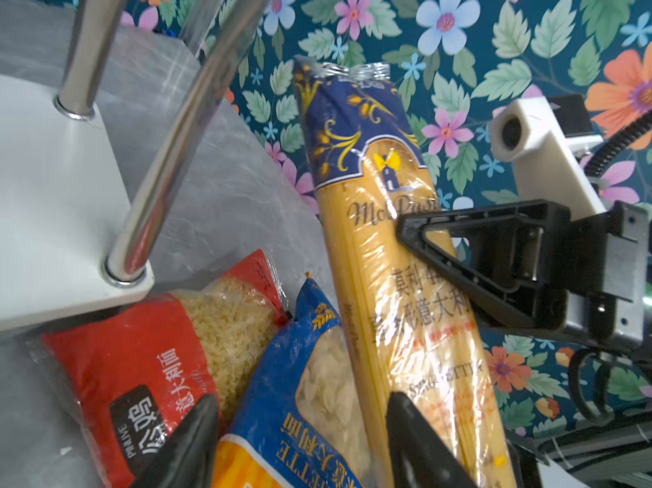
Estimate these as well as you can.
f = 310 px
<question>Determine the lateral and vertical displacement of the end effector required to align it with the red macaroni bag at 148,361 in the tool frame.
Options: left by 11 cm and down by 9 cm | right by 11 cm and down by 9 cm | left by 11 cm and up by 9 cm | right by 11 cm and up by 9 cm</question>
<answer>left by 11 cm and down by 9 cm</answer>
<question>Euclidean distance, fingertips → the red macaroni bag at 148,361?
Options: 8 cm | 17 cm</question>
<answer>17 cm</answer>
